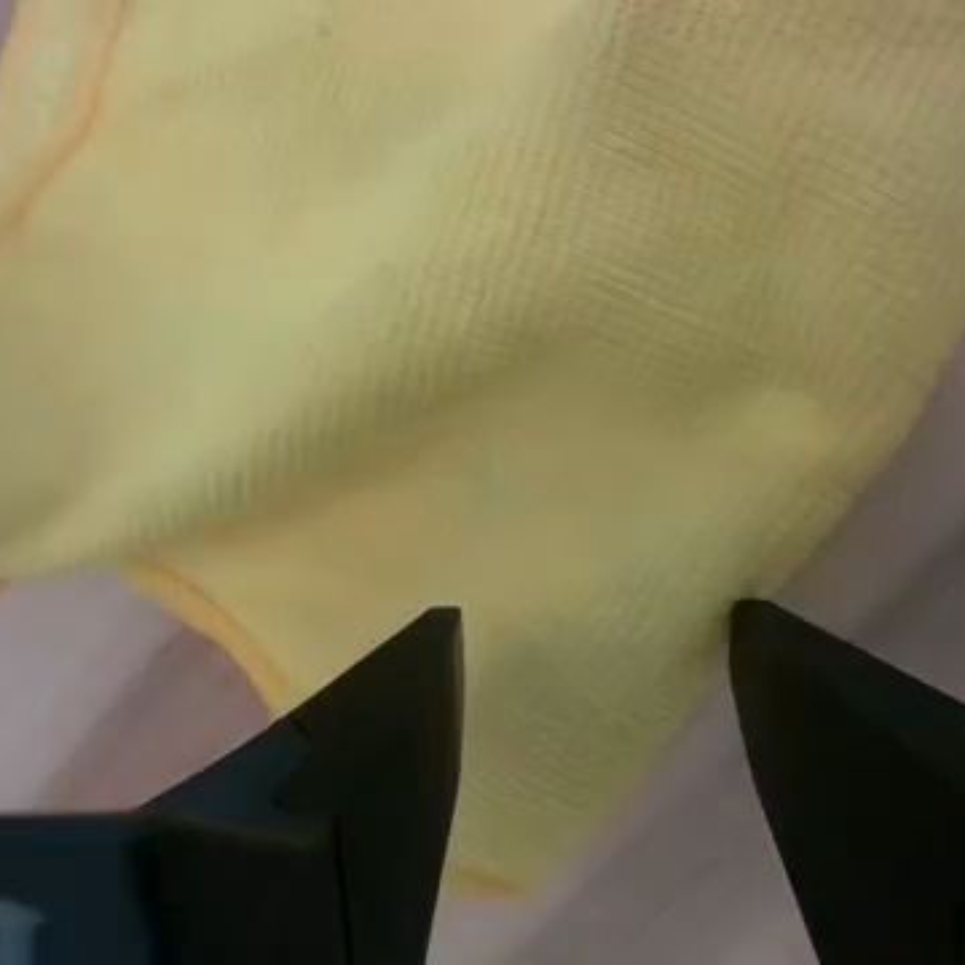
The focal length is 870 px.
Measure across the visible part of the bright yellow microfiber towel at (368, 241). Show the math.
Actual size ~ 14.0 cm
Edges: (9, 49), (851, 499)
Size in the image = sqrt((851 - 9)**2 + (499 - 49)**2) = 955 px
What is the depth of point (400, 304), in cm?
10.5
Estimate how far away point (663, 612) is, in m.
0.113
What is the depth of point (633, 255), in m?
0.104
